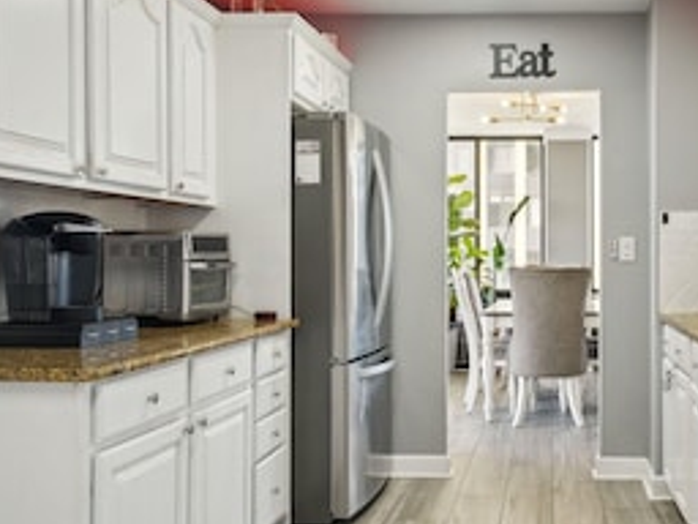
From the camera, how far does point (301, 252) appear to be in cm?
346

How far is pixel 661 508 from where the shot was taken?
3.21m

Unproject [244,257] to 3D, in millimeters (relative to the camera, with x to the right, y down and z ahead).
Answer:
(-414, -19, 3475)

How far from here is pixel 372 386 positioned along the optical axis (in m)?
3.63

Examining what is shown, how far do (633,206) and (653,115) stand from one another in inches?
19.1

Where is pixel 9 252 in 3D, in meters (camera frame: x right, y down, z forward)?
(-0.97, -0.03, 2.56)

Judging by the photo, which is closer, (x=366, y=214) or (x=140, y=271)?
(x=140, y=271)

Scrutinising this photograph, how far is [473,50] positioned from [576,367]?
2.16 m

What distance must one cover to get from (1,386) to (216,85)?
69.6 inches

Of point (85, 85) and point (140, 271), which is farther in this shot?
point (140, 271)

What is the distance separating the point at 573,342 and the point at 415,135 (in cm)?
176

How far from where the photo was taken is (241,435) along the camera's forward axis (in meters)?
2.92

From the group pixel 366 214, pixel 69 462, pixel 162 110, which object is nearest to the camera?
pixel 69 462

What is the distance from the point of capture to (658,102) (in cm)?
347

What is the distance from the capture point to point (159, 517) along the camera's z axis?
7.75 feet

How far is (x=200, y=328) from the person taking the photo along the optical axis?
119 inches

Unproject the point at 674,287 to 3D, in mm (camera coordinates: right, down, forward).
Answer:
(1610, 131, 3396)

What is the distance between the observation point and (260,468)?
3.07 meters

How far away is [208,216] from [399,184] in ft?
3.53

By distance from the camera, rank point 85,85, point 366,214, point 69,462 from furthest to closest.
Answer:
point 366,214 → point 85,85 → point 69,462

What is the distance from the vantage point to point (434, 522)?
3311 millimetres

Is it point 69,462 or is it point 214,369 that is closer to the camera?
point 69,462

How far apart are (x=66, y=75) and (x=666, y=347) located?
2565mm
